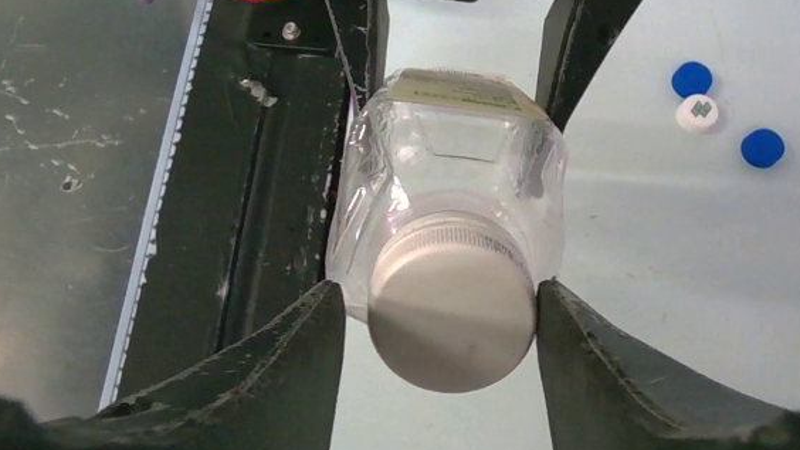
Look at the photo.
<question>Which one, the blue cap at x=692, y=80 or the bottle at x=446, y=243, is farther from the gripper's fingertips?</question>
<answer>The blue cap</answer>
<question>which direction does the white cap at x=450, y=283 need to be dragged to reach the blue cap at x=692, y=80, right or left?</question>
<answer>Right</answer>
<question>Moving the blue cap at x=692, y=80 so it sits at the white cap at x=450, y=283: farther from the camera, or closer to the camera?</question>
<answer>Closer</answer>
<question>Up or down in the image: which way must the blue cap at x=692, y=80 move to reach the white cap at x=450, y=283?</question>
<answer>Down</answer>
